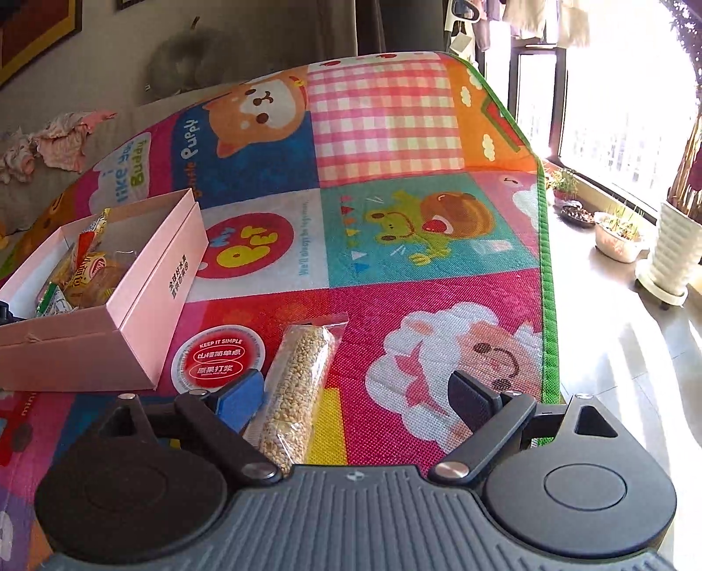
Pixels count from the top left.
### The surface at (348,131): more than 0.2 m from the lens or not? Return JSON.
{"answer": true}

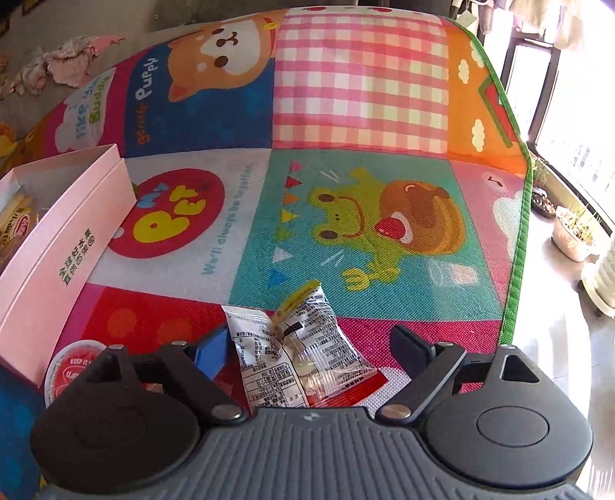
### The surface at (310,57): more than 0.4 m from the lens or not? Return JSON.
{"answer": false}

